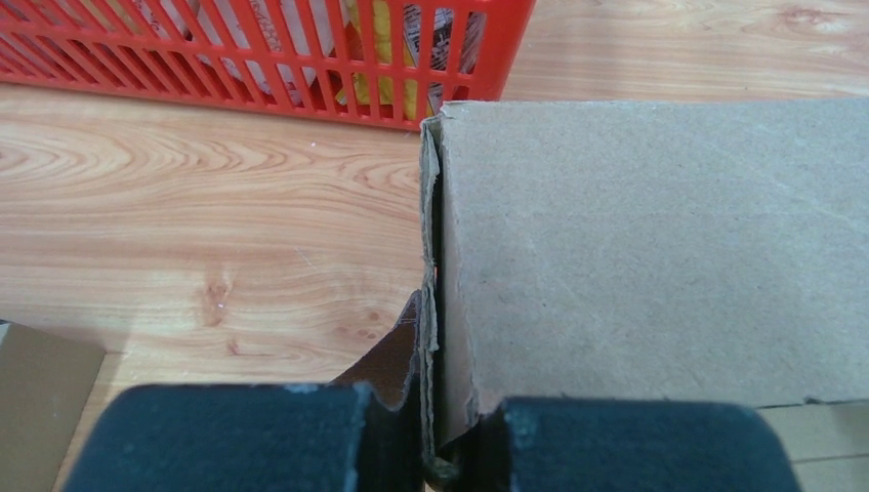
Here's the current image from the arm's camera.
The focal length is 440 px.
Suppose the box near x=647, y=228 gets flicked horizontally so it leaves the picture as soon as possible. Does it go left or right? right
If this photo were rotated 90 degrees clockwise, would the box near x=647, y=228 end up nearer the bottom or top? bottom
